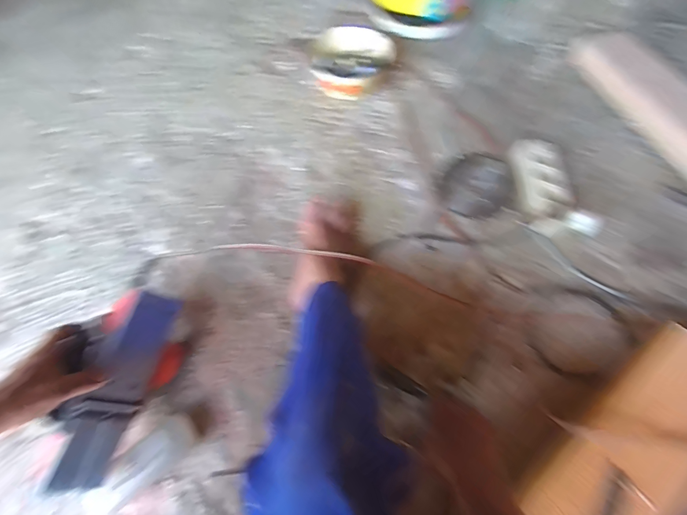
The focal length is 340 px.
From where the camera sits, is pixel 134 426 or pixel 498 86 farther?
pixel 498 86

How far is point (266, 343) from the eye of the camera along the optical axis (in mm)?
615

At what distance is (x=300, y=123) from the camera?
2.756 feet

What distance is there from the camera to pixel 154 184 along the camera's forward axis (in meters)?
0.783

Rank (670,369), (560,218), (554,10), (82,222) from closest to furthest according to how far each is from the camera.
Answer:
(670,369) < (560,218) < (82,222) < (554,10)

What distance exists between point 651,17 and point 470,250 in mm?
1008

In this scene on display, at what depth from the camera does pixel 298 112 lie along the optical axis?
855mm

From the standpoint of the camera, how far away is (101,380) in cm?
46.4

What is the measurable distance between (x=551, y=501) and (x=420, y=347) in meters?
0.262

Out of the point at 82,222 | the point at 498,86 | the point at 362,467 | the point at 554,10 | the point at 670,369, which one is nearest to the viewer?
the point at 362,467

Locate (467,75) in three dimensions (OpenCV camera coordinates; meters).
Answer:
(0.320, -0.468, 0.876)

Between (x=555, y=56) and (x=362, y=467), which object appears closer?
(x=362, y=467)

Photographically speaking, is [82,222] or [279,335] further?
[82,222]

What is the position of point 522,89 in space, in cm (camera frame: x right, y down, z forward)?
(45.3, -42.5, 85.7)

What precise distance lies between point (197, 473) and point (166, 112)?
2.697 ft

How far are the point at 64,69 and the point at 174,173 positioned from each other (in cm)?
69.9

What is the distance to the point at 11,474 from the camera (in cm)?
53.6

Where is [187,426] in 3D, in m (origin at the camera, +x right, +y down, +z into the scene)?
(-0.253, 0.275, 0.553)

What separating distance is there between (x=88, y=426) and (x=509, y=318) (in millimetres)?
677

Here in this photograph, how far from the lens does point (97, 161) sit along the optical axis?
815mm

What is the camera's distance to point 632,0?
1.011 metres

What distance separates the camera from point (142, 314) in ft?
1.669

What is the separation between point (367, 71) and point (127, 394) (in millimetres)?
807
